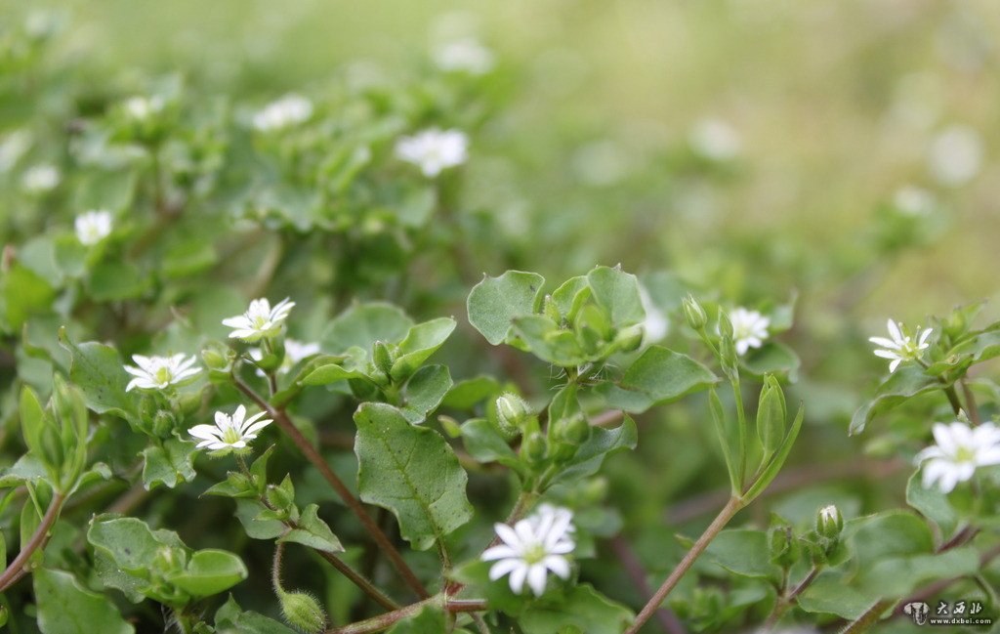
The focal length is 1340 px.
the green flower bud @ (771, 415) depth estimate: 13 centimeters
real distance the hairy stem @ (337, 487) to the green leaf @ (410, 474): 1 centimeter
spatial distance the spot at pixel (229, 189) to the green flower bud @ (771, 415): 9 centimeters
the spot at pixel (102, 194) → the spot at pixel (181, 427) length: 5 centimeters
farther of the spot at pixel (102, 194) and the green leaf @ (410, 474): The spot at pixel (102, 194)
